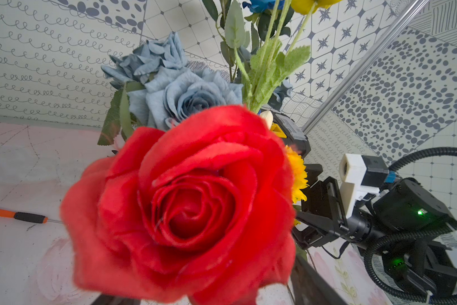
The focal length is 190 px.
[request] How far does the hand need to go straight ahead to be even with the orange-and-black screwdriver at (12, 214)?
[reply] 193 mm more.
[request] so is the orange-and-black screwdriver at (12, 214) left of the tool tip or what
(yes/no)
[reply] Yes.
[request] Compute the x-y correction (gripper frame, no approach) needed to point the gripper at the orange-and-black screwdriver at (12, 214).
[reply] It's 362 mm left and 142 mm down.
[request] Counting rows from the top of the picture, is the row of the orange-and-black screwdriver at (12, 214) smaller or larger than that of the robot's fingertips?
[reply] The row number is smaller for the orange-and-black screwdriver at (12, 214).
